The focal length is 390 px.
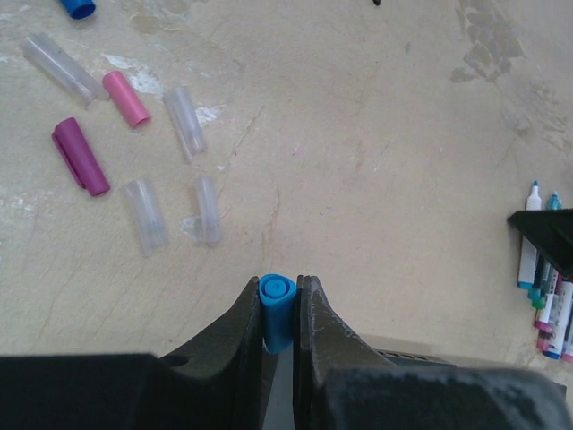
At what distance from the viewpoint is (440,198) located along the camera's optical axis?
0.330 metres

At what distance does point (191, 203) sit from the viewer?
244 mm

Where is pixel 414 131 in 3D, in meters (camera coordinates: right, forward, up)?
(0.110, 0.321, 0.071)

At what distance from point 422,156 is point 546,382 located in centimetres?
31.1

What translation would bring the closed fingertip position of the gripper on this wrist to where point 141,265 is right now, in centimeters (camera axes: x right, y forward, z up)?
(-8.6, 8.3, -0.4)

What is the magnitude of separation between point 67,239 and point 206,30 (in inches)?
6.02

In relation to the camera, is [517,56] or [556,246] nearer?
[556,246]

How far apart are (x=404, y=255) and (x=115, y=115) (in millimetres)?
232

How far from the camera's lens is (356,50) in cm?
30.0

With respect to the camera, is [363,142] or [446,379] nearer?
[446,379]

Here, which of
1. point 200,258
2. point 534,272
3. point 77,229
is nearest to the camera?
point 77,229

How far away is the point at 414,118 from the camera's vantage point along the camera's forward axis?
32.1 centimetres

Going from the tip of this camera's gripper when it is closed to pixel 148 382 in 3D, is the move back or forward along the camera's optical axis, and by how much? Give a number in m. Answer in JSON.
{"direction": "back", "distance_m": 0.110}

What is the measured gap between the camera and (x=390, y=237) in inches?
12.06

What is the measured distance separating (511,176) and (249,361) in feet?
1.230

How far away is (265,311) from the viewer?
12.1cm

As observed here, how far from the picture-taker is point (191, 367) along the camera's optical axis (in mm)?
71

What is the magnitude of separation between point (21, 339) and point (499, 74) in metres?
0.438

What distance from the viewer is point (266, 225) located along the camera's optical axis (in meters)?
0.264

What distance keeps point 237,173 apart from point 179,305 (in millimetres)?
91

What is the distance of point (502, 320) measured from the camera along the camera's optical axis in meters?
0.359

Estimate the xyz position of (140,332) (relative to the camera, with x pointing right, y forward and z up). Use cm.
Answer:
(-8.5, 22.9, -6.9)

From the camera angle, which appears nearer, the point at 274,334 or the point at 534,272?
the point at 274,334

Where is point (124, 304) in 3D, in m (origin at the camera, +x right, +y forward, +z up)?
(-0.093, 0.226, -0.051)

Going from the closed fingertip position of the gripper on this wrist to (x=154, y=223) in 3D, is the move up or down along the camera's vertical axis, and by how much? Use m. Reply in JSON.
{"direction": "up", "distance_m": 0.020}

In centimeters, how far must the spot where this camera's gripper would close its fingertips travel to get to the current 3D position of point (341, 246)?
14.5

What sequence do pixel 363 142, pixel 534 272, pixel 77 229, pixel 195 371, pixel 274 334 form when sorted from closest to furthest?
pixel 195 371, pixel 274 334, pixel 77 229, pixel 363 142, pixel 534 272
